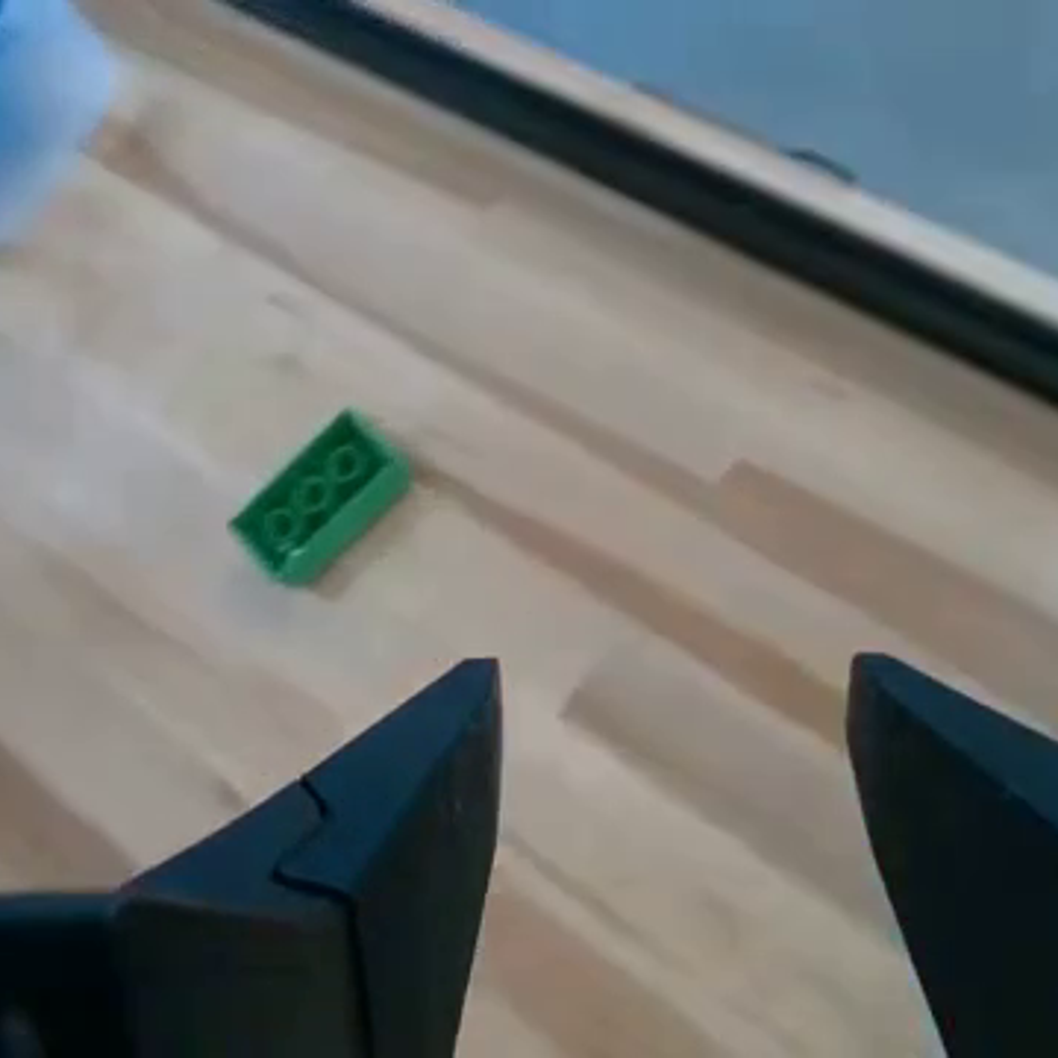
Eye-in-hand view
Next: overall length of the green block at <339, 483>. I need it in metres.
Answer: 0.066 m
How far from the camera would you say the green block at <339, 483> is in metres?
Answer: 0.363 m
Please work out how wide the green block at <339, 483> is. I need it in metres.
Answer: 0.039 m
